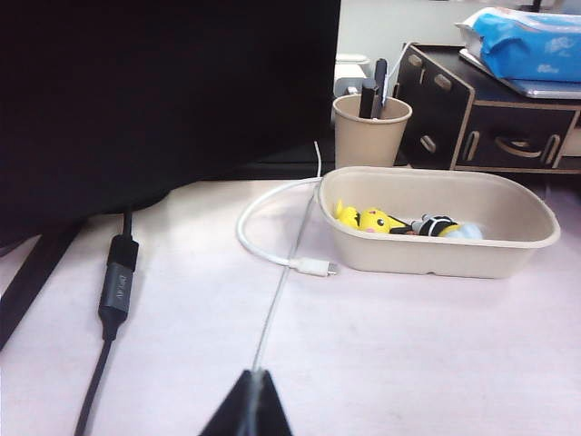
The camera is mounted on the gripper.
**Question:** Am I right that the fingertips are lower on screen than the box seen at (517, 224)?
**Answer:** Yep

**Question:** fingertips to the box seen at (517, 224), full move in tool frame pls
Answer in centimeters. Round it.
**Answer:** 19 centimeters to the right, 10 centimeters down and 24 centimeters forward

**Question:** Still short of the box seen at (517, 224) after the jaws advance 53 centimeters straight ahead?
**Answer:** Nope

